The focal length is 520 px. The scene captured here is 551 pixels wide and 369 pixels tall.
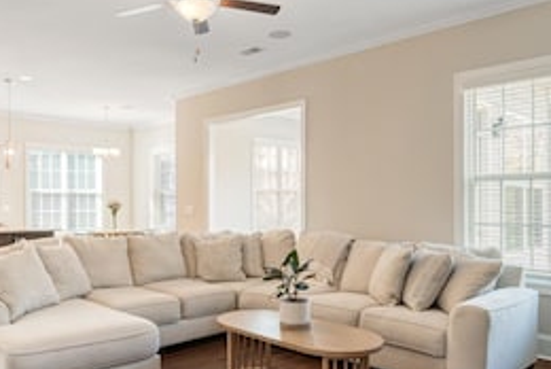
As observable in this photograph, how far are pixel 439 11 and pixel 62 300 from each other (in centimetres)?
393

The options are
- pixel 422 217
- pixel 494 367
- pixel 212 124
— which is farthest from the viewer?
pixel 212 124

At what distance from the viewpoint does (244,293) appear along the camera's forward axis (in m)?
4.71

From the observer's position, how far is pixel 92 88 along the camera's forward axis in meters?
7.22

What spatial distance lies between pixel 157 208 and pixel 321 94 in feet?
19.0

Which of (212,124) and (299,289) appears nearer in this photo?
(299,289)

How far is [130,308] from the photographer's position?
13.1 feet

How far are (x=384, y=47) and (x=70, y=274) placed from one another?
3641 mm

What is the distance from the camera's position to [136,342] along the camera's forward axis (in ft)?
10.2

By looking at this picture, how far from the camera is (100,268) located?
4.52 metres

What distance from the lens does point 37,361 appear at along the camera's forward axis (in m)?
2.67

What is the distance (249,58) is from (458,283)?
3472 millimetres

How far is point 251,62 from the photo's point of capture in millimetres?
6160

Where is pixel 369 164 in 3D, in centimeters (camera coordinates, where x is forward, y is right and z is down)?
(535, 92, -19)

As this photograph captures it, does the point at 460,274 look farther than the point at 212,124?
No

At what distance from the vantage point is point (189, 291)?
14.9 ft

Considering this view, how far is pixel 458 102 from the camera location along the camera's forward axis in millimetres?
4715

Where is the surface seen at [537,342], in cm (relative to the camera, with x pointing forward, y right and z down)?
(419, 200, 124)

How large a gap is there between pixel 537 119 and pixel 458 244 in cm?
119

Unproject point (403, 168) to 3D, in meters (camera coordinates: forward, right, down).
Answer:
(5.08, 1.19, -0.14)

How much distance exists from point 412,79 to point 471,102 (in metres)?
0.61

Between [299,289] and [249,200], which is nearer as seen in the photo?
[299,289]

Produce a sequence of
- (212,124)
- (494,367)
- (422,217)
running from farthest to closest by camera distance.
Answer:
(212,124), (422,217), (494,367)
